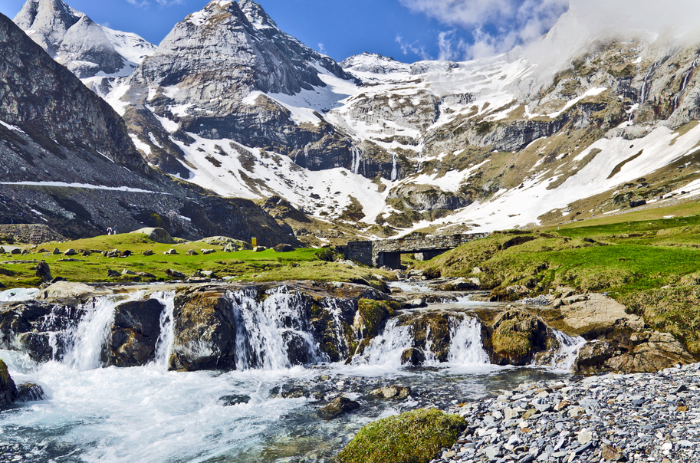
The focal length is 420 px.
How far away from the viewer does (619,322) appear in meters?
30.3

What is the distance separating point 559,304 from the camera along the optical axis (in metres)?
37.5

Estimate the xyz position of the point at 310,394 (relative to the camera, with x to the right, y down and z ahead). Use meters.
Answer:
(-2.55, 10.34, 26.46)

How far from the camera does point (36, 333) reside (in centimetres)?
3298

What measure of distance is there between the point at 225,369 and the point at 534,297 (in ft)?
107

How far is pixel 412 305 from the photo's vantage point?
42976 mm

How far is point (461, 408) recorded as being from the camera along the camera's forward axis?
68.0ft

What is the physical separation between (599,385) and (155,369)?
2984 cm

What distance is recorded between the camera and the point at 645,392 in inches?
687

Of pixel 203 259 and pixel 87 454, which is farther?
pixel 203 259

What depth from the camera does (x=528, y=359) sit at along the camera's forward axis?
30.7 metres

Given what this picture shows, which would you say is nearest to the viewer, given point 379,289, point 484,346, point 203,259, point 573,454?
point 573,454

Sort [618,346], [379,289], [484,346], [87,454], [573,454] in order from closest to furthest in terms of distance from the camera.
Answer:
[573,454] → [87,454] → [618,346] → [484,346] → [379,289]

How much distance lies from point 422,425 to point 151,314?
27353 millimetres

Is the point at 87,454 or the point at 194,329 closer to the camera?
the point at 87,454

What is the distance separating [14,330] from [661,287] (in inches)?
2051

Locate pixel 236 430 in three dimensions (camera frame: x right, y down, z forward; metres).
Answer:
(-5.86, 10.25, 21.39)

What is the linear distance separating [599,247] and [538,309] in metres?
23.0

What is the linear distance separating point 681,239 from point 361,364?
5906 cm

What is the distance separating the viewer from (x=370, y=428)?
17.1 m

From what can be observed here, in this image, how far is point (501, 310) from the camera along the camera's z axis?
34.9 m

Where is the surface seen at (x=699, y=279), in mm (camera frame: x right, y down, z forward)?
(27385, 3761, 33504)

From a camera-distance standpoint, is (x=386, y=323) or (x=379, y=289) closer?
(x=386, y=323)
